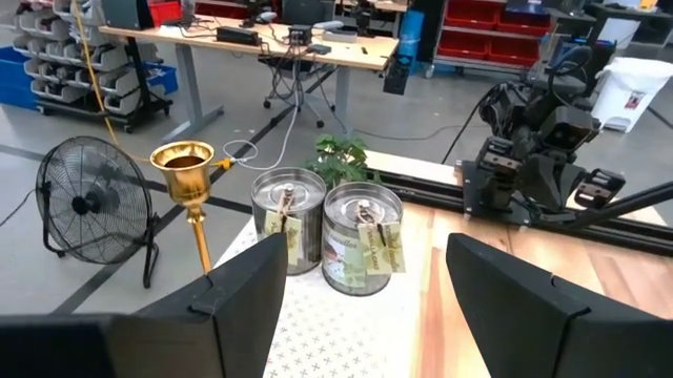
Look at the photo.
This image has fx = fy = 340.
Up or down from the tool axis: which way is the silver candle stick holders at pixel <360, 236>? Down.
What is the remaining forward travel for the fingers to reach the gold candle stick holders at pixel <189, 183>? ~78 millimeters.
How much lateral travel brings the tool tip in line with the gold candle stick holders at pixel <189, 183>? 91 millimeters to the left.
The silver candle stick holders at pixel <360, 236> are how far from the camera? ~297 millimeters.
